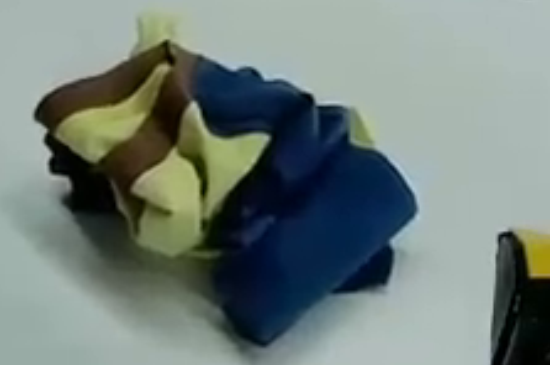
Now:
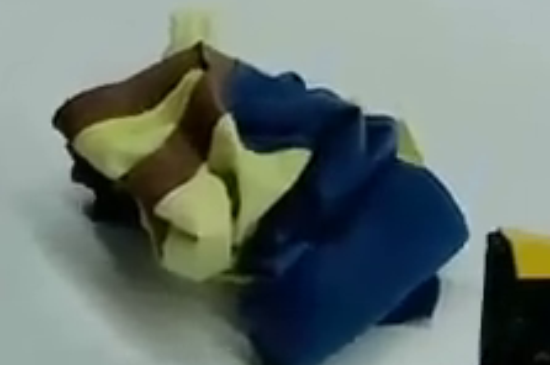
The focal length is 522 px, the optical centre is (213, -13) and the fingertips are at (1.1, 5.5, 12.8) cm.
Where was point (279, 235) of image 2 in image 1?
[246, 210]
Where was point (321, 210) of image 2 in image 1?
[283, 188]
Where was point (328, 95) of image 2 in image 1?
[285, 85]
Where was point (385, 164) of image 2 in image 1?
[338, 147]
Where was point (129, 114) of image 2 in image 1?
[105, 105]
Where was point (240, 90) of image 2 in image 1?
[204, 82]
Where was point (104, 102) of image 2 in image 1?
[82, 94]
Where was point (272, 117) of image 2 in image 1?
[234, 105]
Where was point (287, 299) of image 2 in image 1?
[253, 270]
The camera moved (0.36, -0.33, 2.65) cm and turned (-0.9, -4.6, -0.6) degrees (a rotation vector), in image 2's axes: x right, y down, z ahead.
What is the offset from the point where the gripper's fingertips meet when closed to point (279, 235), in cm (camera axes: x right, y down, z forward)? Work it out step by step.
Same point in image 1: (246, 210)
Lens distortion: too large to triangulate
Depth by eye ≈ 20.1 cm
Right of the camera ≈ 2.8 cm
Down from the camera ≈ 10.5 cm
Offset = (right, down, depth) - fingertips = (2.8, 10.5, 20.1) - (1.1, 5.5, 12.8) = (1.7, 5.0, 7.3) cm
Is that point where the fingertips would close? no
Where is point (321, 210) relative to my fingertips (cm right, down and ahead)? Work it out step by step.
Same point in image 1: (283, 188)
Lens distortion: too large to triangulate
Depth by eye ≈ 20.6 cm
Right of the camera ≈ 4.7 cm
Down from the camera ≈ 9.6 cm
Offset = (right, down, depth) - fingertips = (4.7, 9.6, 20.6) - (1.1, 5.5, 12.8) = (3.6, 4.1, 7.8) cm
Is that point where the fingertips would close? no
